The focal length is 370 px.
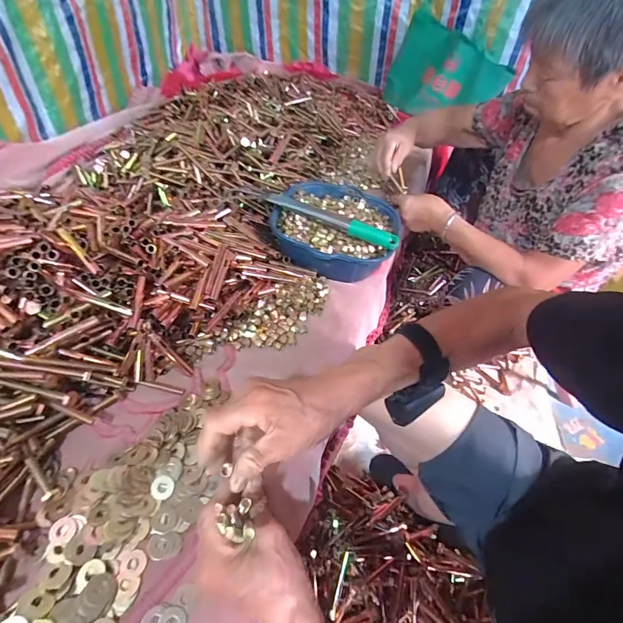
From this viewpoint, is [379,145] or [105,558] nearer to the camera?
[105,558]

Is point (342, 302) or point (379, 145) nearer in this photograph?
point (342, 302)

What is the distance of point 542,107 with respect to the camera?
2.209 feet

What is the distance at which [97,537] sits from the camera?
36.9 centimetres

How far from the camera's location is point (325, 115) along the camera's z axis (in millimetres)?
1069

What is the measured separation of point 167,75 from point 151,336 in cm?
124.2

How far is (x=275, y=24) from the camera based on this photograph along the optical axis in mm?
1277

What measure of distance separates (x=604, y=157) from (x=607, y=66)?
0.137 meters

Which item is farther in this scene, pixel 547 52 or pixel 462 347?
pixel 547 52

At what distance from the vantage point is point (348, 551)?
2.119ft

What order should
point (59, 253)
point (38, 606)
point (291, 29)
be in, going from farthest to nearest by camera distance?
point (291, 29) → point (59, 253) → point (38, 606)

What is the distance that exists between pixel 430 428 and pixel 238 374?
263 millimetres

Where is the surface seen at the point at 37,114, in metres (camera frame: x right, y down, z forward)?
(-0.701, -0.504, 0.958)

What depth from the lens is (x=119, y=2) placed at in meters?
1.051

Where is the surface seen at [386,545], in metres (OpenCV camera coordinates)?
(0.132, 0.412, 0.659)

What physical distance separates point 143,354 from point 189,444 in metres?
0.141

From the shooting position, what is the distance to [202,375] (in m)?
0.520

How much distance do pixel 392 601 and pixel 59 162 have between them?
1.127 meters

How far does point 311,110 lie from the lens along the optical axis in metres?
1.012

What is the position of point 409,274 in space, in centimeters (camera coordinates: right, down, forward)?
(31.1, -11.9, 119.3)

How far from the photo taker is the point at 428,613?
0.618 metres

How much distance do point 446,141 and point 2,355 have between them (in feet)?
3.215

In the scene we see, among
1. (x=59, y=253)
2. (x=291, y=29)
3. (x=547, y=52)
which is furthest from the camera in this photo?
(x=291, y=29)
